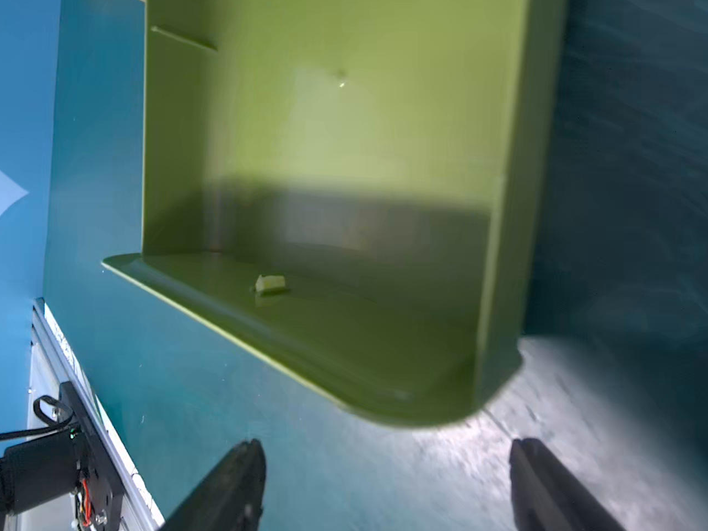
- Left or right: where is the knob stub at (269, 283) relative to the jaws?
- left
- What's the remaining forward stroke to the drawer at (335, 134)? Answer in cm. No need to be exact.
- ~11 cm
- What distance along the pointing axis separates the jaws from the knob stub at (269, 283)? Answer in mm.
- ~65 mm
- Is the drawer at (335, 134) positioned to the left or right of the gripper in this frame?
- left
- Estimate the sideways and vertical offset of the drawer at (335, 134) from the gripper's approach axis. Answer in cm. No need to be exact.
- 2 cm to the left, then 6 cm up
